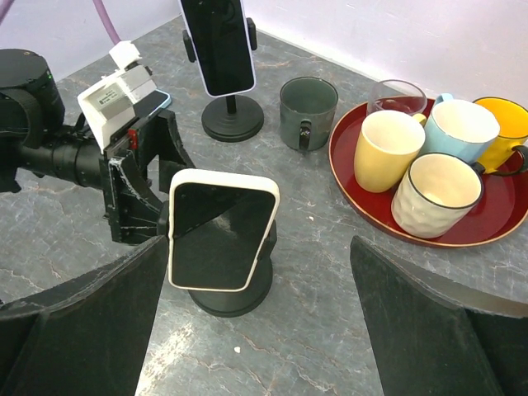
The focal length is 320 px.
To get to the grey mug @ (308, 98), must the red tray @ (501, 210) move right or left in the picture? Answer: left
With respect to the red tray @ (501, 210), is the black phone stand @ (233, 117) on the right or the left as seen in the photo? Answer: left
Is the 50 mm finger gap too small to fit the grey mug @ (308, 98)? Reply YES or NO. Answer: YES
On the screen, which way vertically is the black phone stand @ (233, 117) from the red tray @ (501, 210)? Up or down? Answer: up
